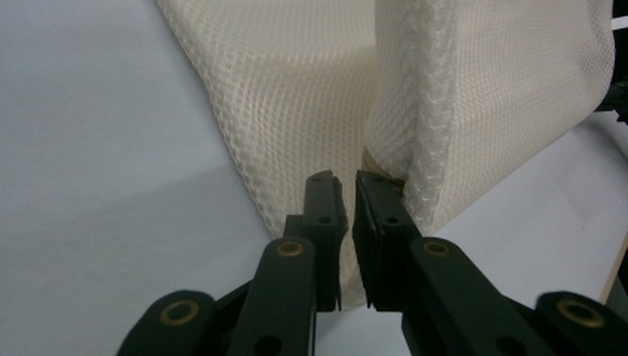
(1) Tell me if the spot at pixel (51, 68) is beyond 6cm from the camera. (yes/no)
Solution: yes
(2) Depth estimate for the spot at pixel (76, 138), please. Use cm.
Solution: 10.8cm
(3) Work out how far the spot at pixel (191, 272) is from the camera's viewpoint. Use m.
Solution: 0.110m
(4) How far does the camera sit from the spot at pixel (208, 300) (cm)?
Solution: 5.7cm
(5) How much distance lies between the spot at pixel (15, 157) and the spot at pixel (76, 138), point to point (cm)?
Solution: 1.7cm
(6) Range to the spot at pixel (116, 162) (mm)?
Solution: 112mm
